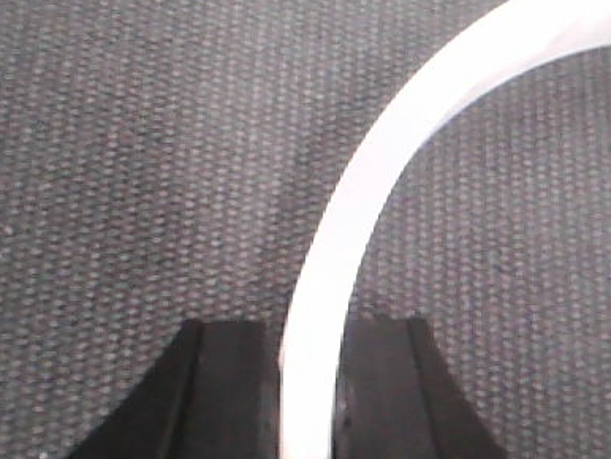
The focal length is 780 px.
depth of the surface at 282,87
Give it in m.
0.137 m
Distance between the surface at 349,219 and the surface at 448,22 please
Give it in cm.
5.3 cm
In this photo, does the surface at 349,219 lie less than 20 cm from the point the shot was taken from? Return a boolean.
true
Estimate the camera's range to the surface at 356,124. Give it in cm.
13.8 cm
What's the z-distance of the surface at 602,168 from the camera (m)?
0.142 m
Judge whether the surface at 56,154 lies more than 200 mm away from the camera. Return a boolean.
false
